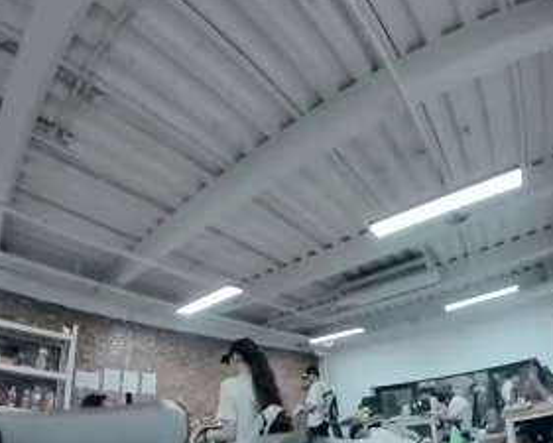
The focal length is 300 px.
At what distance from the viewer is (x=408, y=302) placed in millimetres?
4717

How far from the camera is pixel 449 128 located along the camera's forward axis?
2207 mm

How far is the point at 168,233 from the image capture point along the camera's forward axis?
9.812 ft

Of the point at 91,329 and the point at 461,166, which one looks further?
the point at 91,329

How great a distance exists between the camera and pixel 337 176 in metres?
2.695

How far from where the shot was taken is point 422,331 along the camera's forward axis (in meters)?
4.685

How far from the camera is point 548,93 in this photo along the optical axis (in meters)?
1.788

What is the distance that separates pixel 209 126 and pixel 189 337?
147.57 inches

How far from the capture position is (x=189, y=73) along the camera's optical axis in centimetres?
190.4

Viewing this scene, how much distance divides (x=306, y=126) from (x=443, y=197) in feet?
3.624

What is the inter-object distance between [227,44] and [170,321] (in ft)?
13.215

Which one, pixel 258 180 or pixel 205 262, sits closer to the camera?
pixel 258 180

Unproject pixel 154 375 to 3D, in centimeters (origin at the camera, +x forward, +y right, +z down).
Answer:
(398.2, -191.1, 222.8)

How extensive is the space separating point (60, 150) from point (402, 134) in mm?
2801

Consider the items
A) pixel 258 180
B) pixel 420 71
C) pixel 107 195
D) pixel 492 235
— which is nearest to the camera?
pixel 420 71

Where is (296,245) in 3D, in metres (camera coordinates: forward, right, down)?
(3.699, 0.242, 0.289)

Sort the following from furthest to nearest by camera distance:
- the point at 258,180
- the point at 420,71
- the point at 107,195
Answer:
the point at 107,195, the point at 258,180, the point at 420,71

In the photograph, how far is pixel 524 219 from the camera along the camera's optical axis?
125.52 inches

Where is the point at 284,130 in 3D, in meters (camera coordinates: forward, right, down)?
(2.239, 0.052, -0.676)

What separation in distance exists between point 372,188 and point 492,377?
158.19 inches

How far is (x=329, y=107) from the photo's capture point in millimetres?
2001

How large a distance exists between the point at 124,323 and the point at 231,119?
3.474 meters

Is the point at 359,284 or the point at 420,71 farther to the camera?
the point at 359,284
